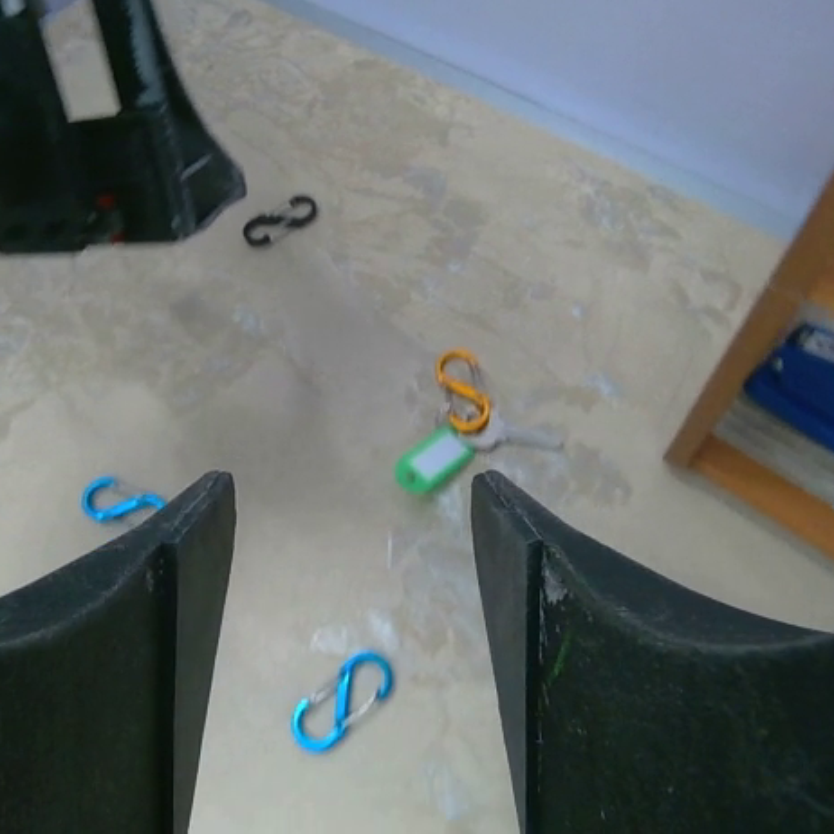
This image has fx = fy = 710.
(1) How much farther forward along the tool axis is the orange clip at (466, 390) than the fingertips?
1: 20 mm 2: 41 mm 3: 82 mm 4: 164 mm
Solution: 4
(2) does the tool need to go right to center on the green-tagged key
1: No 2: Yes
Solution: 2
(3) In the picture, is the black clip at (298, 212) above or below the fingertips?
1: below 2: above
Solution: 2
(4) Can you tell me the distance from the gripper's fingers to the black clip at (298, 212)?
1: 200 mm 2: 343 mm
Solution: 2
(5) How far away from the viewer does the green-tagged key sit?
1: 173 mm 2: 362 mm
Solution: 2
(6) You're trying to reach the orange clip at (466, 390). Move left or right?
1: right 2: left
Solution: 1
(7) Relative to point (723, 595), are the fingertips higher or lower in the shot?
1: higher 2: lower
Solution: 1
